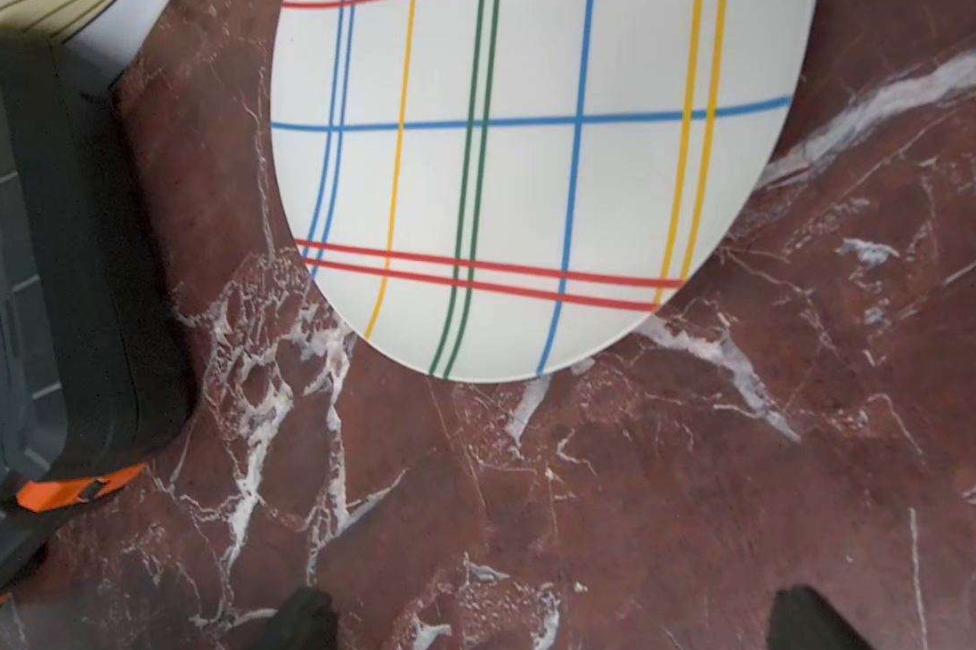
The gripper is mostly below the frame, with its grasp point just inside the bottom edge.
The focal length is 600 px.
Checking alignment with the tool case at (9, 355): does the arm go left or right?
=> left
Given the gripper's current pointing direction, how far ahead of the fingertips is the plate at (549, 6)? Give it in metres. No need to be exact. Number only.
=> 0.19
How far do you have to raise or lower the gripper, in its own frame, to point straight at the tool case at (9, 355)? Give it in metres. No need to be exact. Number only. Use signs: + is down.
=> 0.09
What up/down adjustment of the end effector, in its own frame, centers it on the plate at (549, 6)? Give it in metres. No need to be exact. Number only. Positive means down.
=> -0.07
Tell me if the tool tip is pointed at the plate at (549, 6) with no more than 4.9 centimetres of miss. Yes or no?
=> No
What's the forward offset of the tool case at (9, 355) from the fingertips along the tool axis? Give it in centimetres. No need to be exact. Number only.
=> 20
